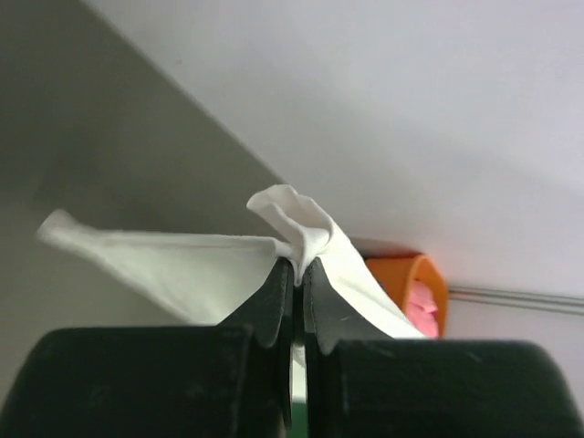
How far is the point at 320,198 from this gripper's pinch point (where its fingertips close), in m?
0.567

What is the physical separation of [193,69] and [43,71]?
171mm

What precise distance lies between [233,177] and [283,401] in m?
0.563

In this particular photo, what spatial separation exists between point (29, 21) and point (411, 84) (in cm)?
42.5

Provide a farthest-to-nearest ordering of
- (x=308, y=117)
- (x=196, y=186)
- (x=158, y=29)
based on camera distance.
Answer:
1. (x=196, y=186)
2. (x=308, y=117)
3. (x=158, y=29)

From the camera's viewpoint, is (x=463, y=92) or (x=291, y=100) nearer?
(x=463, y=92)

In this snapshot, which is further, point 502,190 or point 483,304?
point 483,304

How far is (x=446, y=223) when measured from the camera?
0.654 meters

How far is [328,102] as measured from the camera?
459 mm

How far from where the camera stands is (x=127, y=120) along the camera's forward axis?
18.42 inches

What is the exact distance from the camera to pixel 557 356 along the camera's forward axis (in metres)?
0.787

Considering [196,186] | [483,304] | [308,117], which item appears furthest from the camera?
[483,304]

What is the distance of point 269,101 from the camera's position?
0.491m

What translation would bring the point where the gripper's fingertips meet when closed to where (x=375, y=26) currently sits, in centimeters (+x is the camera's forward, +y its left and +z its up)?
(19.5, -7.6, 20.7)

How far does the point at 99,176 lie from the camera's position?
0.440 m

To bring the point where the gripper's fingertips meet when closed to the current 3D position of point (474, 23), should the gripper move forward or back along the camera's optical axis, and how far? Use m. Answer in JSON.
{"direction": "forward", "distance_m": 0.164}

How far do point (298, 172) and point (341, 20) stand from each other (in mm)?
315

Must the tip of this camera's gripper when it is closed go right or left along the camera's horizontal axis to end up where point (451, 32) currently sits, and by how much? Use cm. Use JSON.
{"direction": "right", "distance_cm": 14.2}

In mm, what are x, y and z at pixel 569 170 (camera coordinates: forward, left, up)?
(442, -342, 62)

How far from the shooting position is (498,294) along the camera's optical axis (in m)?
0.886

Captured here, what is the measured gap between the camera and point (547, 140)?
0.409 m

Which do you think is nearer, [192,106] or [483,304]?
[192,106]

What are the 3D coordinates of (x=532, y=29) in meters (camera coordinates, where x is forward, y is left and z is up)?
(0.304, -0.203, 0.164)

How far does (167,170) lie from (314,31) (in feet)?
0.914

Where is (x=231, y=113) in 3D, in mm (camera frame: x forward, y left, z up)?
(541, 99, 161)

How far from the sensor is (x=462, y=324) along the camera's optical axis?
0.928 metres

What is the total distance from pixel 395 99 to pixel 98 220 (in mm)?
390
